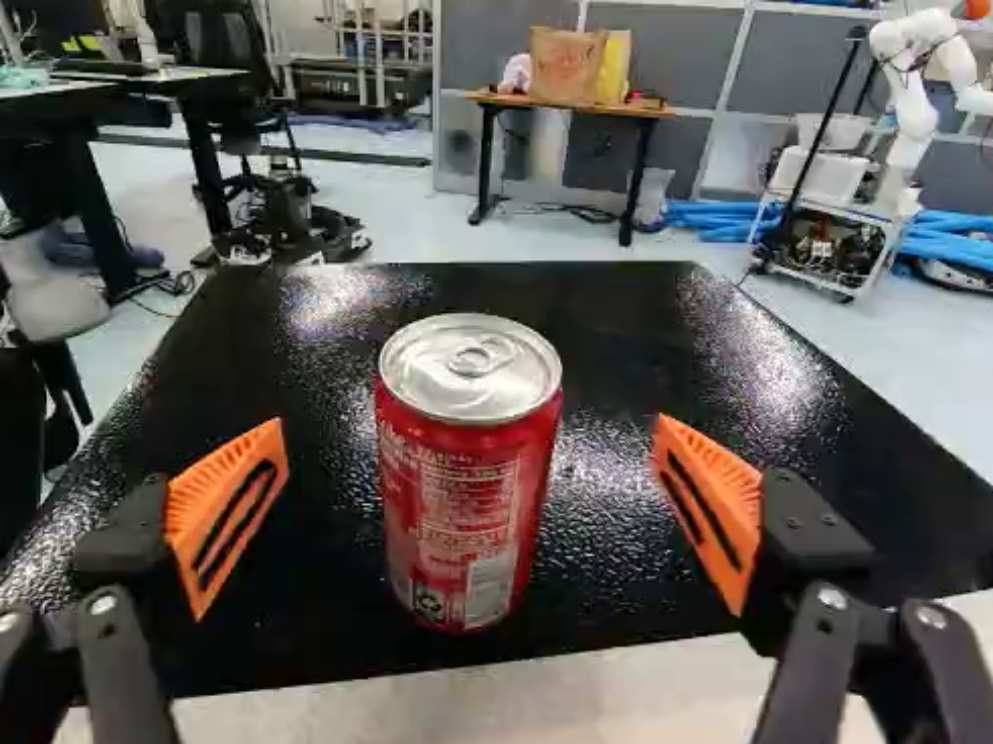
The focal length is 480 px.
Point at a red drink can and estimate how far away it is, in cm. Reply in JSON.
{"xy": [466, 498], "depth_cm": 14.3}
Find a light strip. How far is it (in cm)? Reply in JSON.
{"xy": [470, 720], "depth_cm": 15.0}
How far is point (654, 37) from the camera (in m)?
2.584
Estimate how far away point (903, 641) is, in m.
0.099
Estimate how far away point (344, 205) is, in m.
3.157
